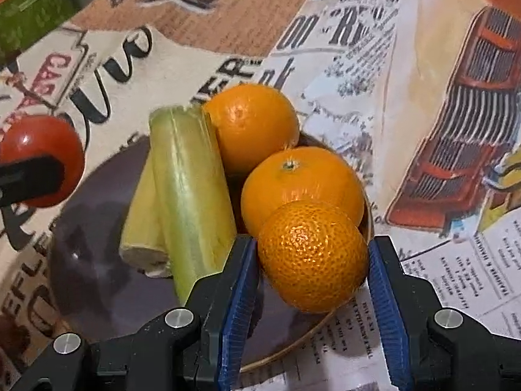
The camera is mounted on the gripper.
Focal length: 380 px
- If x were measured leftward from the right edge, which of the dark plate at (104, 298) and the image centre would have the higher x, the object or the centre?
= the object
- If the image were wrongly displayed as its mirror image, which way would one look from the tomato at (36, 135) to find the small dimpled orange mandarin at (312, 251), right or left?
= left
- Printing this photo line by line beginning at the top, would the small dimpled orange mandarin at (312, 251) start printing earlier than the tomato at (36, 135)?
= no
